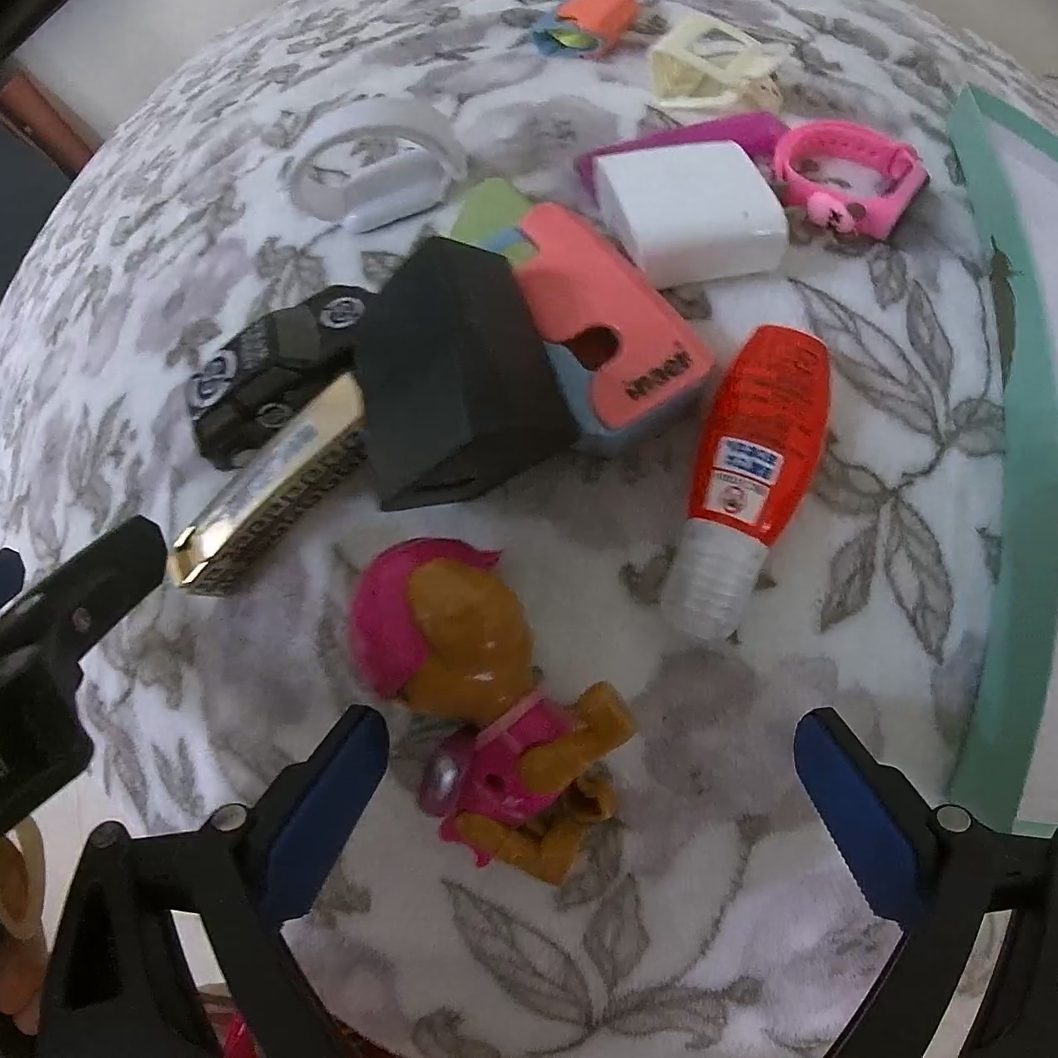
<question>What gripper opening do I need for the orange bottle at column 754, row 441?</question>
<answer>2.5 cm or so.</answer>
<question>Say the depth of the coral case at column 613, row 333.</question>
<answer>Close to 11.1 cm.</answer>
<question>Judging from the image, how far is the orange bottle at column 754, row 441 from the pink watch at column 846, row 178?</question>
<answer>They're about 13.0 cm apart.</answer>
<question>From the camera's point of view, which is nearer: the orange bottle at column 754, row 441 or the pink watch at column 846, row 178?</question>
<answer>The orange bottle is nearer the lens.</answer>
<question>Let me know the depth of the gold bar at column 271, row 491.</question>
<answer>Roughly 11.4 cm from the viewpoint.</answer>
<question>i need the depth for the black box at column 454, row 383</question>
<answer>The black box at column 454, row 383 sits about 8.7 cm away.</answer>
